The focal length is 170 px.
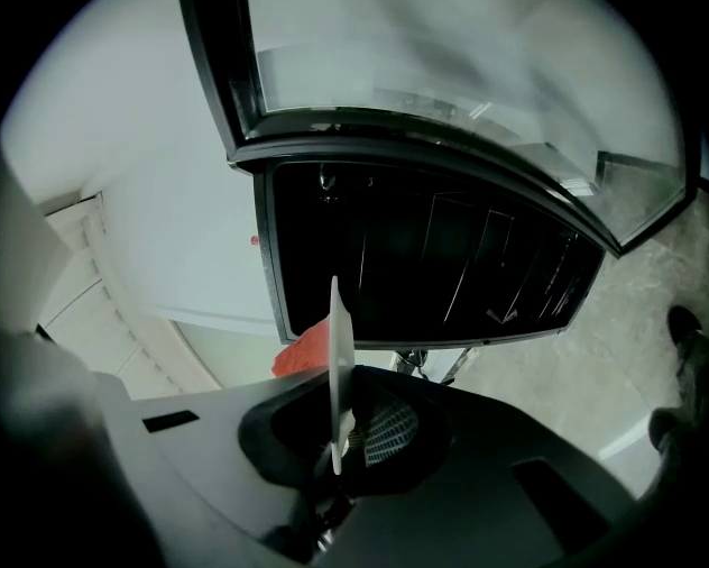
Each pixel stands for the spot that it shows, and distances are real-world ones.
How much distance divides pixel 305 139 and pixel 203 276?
0.857 metres

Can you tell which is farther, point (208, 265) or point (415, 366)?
point (415, 366)

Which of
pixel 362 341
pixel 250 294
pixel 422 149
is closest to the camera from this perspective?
pixel 422 149

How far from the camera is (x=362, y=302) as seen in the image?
0.455 metres

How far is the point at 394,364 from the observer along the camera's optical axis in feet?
4.146

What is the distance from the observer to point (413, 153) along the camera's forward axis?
0.525ft

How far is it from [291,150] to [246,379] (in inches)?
86.78

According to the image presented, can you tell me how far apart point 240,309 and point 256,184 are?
30.21 inches

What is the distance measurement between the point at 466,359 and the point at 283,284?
1.396 metres

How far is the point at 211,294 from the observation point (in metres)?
0.726

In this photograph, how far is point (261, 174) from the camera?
0.682 feet

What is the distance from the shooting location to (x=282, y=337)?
1.191 ft

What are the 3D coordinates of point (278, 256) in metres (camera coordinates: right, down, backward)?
(-0.131, -0.048, -0.277)

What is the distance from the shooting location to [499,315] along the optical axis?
435 mm

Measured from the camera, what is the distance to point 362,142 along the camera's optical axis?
6.10 inches

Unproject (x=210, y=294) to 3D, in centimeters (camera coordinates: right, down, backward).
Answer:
(-75.0, 5.6, -72.6)

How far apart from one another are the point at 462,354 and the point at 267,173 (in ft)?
4.570

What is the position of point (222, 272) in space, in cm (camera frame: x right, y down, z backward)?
(-59.6, -5.3, -65.3)

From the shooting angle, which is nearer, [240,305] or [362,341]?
[362,341]

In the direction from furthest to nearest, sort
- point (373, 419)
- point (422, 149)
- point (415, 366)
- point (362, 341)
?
1. point (415, 366)
2. point (362, 341)
3. point (422, 149)
4. point (373, 419)

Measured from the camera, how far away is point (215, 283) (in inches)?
27.06

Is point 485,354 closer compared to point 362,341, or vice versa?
point 362,341

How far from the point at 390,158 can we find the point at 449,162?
72 millimetres
